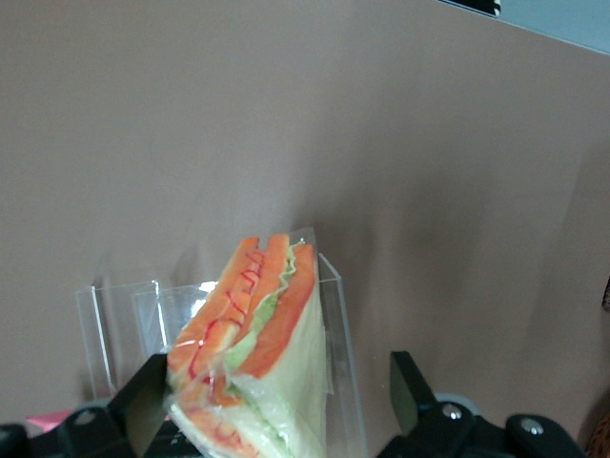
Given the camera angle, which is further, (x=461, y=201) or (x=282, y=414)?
(x=461, y=201)

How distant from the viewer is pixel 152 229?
37.3 centimetres

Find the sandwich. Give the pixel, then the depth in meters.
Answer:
(253,354), 0.134 meters

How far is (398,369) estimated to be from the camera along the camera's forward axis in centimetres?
12.2

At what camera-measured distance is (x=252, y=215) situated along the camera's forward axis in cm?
37.5

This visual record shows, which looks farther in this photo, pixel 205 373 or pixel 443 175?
pixel 443 175

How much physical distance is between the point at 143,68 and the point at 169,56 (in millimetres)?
28

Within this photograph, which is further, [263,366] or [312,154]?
[312,154]

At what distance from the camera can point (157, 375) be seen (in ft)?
0.407

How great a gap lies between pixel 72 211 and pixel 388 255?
325 millimetres

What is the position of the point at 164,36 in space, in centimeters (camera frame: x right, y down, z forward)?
(-14.5, -19.3, 36.4)

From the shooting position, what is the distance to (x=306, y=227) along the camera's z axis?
37.6 centimetres

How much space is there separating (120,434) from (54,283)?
358 millimetres

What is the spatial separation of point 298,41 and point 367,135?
0.117 metres

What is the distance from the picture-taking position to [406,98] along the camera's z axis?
1.219 feet

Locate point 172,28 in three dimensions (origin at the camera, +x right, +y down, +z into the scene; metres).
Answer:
(-0.137, -0.201, 0.364)

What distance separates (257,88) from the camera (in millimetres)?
368

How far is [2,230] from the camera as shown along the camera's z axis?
370 mm
